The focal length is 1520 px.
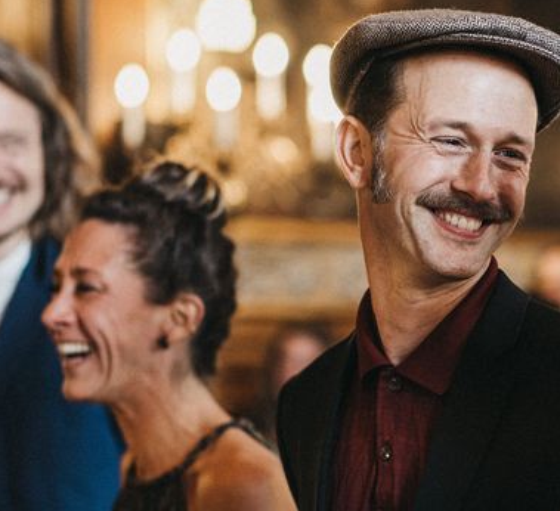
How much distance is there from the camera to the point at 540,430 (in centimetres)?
189

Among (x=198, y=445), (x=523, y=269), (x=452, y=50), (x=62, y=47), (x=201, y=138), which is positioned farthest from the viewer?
(x=523, y=269)

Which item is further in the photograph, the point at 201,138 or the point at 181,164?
the point at 201,138

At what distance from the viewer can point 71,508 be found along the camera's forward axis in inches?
113

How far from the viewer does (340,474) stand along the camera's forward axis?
79.6 inches

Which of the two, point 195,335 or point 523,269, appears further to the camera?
point 523,269

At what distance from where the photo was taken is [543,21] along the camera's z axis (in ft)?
27.5

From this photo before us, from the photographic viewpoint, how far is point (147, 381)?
2.55 m

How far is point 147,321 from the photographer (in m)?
2.57

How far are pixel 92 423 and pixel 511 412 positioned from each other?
1.24 m

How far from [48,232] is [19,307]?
278mm

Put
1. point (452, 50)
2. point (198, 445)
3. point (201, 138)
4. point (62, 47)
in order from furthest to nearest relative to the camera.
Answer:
point (201, 138) > point (62, 47) > point (198, 445) > point (452, 50)

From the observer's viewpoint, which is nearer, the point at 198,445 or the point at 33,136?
the point at 198,445

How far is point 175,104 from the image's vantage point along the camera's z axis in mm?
6852

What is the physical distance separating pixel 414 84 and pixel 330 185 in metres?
5.60

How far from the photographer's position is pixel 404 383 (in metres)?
2.00

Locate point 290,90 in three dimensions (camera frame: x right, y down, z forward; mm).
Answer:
(53, -833, 7715)

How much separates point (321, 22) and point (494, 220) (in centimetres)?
599

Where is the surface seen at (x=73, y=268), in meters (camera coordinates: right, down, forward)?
(-0.36, 0.02, 2.63)

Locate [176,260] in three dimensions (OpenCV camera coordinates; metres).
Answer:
(-0.18, 0.01, 2.61)

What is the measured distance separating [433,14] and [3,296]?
147cm

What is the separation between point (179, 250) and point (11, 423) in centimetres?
57

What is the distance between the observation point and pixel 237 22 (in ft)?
21.6
